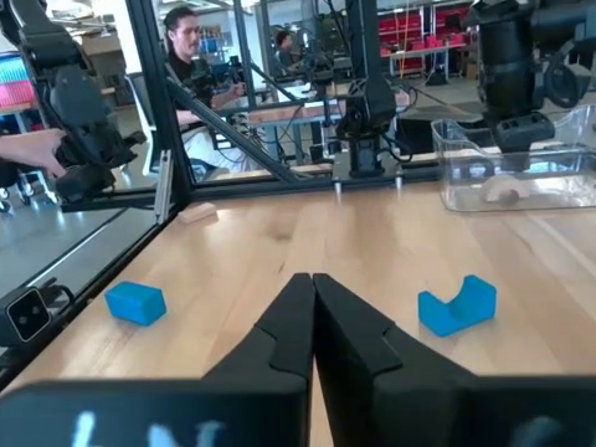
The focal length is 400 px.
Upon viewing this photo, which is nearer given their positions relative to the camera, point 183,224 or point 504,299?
point 504,299

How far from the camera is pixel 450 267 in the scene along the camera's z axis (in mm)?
452

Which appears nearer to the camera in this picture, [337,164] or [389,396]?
[389,396]

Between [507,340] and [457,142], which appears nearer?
[507,340]

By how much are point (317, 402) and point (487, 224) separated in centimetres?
37.1

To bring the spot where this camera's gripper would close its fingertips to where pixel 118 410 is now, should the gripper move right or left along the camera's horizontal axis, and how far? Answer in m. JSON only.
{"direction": "left", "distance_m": 0.020}

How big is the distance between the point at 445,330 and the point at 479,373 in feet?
0.16

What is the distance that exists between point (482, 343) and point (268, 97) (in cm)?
222.3

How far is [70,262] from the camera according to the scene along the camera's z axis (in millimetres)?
2539

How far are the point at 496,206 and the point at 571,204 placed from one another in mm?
95

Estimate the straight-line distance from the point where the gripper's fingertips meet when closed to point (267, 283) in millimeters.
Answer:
365

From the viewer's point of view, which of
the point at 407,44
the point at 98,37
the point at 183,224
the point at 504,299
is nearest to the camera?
the point at 504,299

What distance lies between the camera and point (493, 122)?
51.3 centimetres

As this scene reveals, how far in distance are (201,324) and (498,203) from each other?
446 mm

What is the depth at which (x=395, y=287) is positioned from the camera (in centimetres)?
42.8

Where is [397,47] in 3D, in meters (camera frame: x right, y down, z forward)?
(1.090, -1.926, 4.376)

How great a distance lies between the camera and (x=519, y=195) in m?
0.57

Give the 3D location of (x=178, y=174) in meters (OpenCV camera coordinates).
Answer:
(-0.248, -0.101, 0.806)

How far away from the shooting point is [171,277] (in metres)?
0.52

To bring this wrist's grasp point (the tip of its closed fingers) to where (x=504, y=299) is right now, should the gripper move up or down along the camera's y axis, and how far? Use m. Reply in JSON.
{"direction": "down", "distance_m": 0.054}

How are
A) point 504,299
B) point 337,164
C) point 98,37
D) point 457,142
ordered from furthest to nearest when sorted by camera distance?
point 98,37
point 337,164
point 457,142
point 504,299

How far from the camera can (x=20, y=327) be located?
1.298 feet

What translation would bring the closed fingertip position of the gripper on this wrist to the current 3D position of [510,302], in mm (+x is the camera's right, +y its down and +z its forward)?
(195, 56, 271)

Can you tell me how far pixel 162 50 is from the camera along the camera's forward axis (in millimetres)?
729

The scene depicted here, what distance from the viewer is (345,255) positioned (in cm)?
51.3

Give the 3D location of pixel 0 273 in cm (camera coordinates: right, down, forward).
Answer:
(-195.6, 33.1, 249.0)

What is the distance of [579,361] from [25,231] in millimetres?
3850
